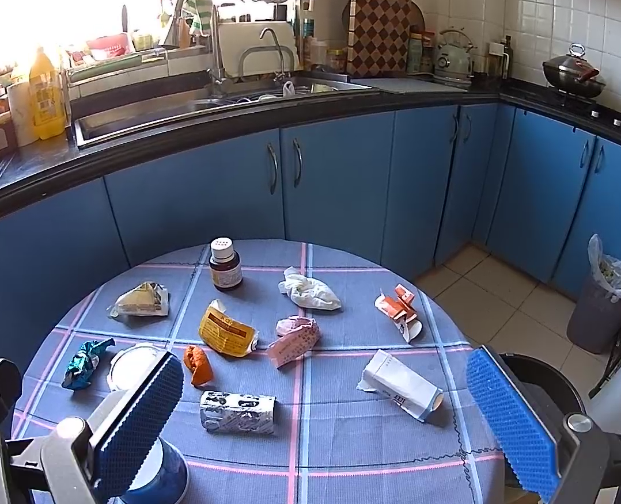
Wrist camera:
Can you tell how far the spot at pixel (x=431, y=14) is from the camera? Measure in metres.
1.481
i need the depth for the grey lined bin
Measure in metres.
0.936
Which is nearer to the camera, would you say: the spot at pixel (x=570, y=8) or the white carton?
white carton
